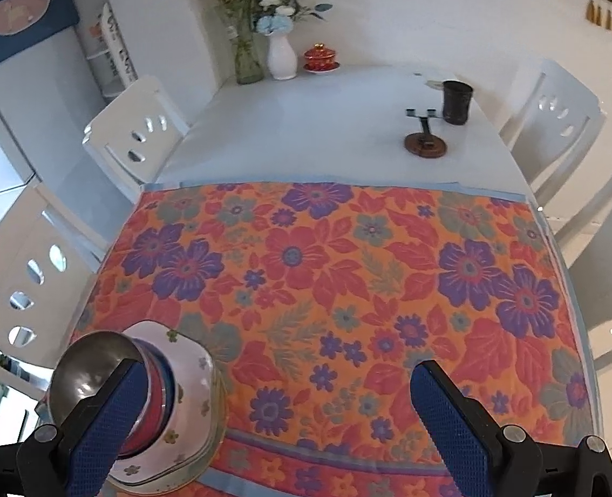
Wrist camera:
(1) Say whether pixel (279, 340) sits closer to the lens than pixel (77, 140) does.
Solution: yes
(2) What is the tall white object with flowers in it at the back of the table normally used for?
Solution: holding flowers
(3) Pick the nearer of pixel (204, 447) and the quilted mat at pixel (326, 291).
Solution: pixel (204, 447)
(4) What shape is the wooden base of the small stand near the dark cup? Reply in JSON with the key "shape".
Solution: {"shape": "round"}
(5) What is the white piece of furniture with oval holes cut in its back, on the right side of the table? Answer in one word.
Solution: Chair
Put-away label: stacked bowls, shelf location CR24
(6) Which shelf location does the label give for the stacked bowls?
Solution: CR24
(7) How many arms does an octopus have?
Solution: eight
